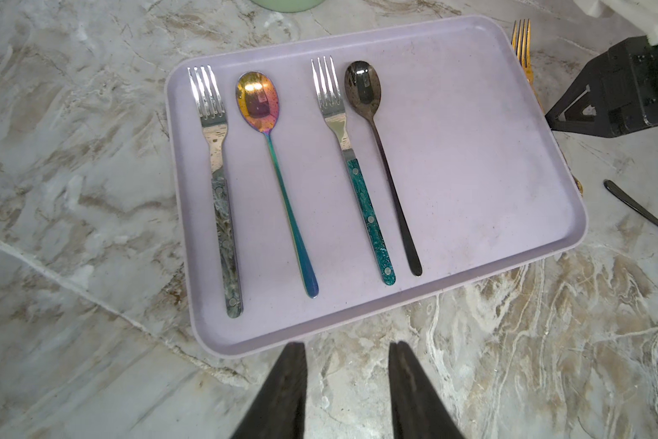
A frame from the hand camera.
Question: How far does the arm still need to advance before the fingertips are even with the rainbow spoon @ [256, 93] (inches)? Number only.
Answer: 8.6

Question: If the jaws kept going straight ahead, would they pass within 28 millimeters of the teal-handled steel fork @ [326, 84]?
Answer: Nope

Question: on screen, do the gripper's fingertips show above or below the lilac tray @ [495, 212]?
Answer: Below

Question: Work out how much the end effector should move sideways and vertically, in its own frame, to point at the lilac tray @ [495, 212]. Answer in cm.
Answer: 14.5 right, 5.9 down

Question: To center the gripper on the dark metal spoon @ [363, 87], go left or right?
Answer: right

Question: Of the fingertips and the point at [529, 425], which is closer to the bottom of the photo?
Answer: The point at [529, 425]

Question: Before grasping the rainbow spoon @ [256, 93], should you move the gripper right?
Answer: Nope

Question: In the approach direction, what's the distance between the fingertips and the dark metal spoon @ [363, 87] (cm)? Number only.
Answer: 24.1

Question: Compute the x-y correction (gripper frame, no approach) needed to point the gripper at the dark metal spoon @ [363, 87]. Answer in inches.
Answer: 0.4 right, 1.8 up

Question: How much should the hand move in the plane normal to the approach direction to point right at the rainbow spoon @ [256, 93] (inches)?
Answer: 3.6 left, 1.7 up

